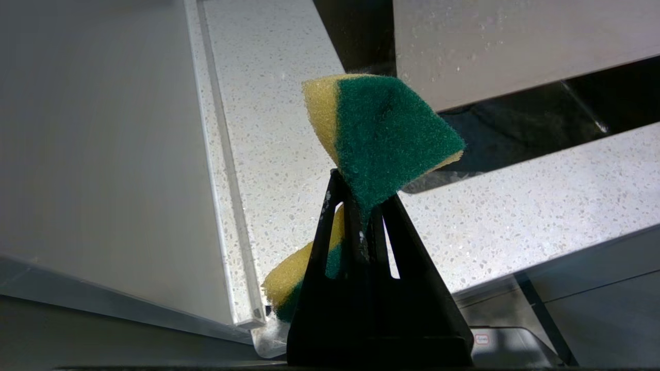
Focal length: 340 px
Let me know the depth of point <258, 314>.
[A] 193 millimeters
[B] 282 millimeters
=> B
